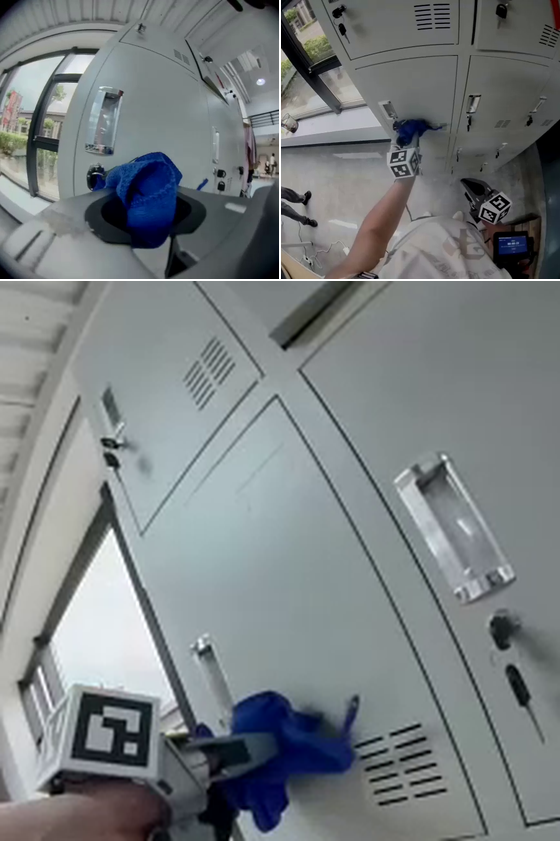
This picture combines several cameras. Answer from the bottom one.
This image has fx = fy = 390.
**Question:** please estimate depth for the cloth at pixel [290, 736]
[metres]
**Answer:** It's 0.299m away.

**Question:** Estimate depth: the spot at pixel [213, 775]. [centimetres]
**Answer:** 25.3cm or so.

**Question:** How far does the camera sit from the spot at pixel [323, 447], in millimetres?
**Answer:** The camera is 346mm from the spot at pixel [323, 447].

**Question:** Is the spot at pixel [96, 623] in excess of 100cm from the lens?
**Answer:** Yes.

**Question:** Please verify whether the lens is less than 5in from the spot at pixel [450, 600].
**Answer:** No.

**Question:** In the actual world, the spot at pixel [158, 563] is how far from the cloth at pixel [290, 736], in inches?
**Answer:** They're about 11.5in apart.

